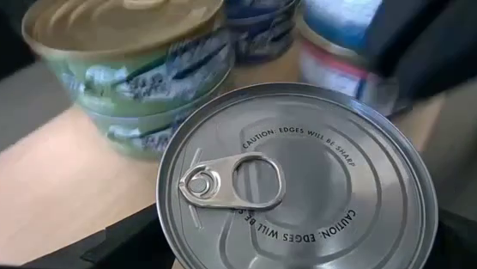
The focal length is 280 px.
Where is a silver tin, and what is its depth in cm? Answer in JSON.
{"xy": [297, 193], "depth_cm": 8.8}
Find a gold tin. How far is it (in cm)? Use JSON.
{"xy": [128, 39], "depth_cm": 10.9}
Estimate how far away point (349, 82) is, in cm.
14.4
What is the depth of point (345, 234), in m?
0.081
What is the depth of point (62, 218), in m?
0.132
